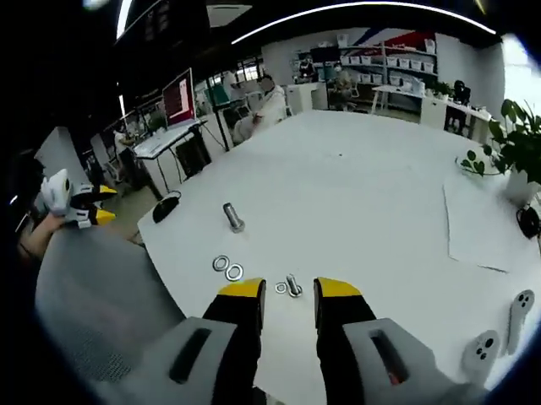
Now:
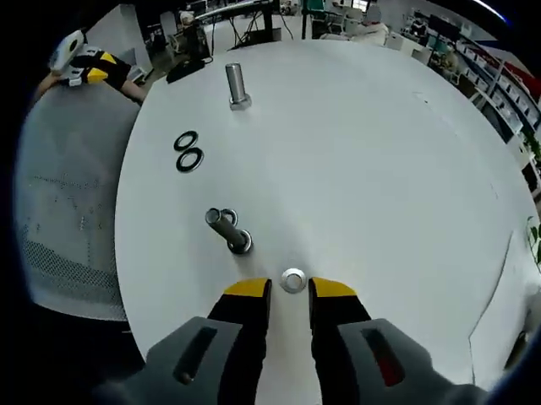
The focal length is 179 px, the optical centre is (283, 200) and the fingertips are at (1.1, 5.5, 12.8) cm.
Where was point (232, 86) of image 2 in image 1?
[231, 219]
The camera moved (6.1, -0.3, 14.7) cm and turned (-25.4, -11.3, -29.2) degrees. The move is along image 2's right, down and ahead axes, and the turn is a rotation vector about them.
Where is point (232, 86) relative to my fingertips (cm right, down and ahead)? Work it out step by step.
Same point in image 1: (231, 219)
Lens distortion: too large to triangulate
Estimated depth ≈ 19.1 cm
Right of the camera ≈ -6.7 cm
Down from the camera ≈ -14.9 cm
Offset = (right, down, depth) − fingertips = (-6.7, -14.9, 19.1) − (1.1, 5.5, 12.8) = (-7.8, -20.4, 6.3) cm
Would the fingertips close on that exact spot? no
